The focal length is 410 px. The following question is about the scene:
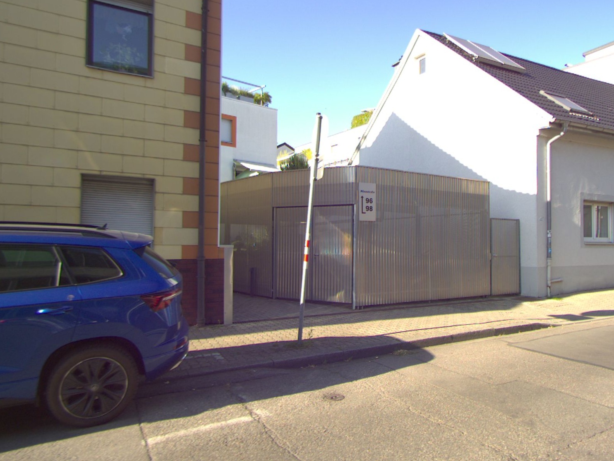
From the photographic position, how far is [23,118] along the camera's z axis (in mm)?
6044

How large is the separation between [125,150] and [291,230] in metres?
3.96

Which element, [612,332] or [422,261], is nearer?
[612,332]

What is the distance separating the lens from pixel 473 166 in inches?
491

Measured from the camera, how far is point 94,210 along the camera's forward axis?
21.8 ft

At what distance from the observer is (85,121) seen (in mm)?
6406

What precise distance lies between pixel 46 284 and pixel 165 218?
3347mm

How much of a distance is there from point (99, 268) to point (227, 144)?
23.7 metres

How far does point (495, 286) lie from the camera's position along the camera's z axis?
10.8 metres

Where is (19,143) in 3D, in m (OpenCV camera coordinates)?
(-4.02, -1.16, 6.00)

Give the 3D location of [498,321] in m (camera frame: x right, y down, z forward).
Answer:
(3.88, 1.77, 7.99)

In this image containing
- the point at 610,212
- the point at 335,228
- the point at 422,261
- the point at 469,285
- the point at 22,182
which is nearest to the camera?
the point at 22,182

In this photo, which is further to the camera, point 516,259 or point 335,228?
point 516,259

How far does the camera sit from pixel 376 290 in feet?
29.4

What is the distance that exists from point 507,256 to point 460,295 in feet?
7.49

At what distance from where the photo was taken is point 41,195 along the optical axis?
612cm

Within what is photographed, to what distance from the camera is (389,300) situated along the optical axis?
902 cm

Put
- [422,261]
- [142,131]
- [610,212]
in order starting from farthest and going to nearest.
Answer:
1. [610,212]
2. [422,261]
3. [142,131]

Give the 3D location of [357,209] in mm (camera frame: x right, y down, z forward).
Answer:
(1100, -431, 8735)

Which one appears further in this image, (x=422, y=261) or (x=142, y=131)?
(x=422, y=261)

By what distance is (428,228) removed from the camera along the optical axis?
962cm

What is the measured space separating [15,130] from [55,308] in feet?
12.5

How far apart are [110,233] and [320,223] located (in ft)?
13.7
